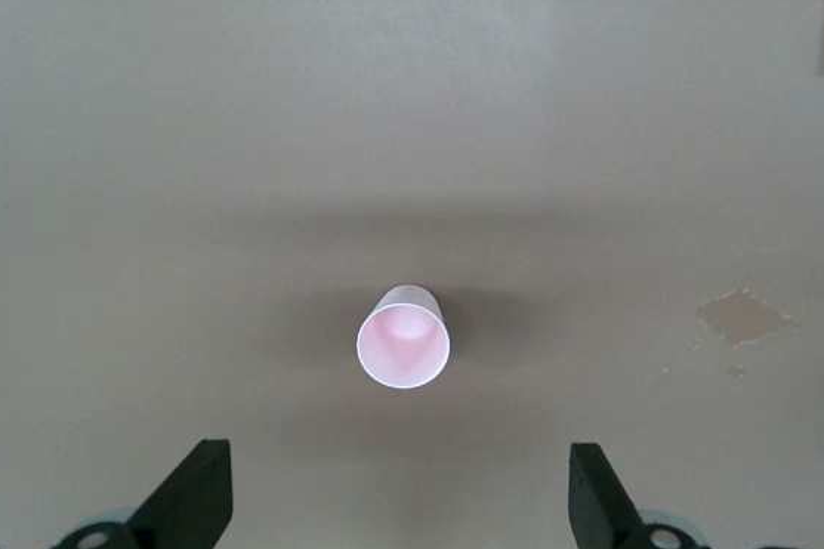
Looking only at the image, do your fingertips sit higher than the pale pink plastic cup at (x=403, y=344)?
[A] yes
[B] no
B
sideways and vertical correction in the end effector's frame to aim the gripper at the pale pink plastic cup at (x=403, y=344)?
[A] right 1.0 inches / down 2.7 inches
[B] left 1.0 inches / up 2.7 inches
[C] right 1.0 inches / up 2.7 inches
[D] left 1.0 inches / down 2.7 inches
D
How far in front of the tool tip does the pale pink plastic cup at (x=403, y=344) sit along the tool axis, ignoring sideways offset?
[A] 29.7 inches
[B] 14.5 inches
B
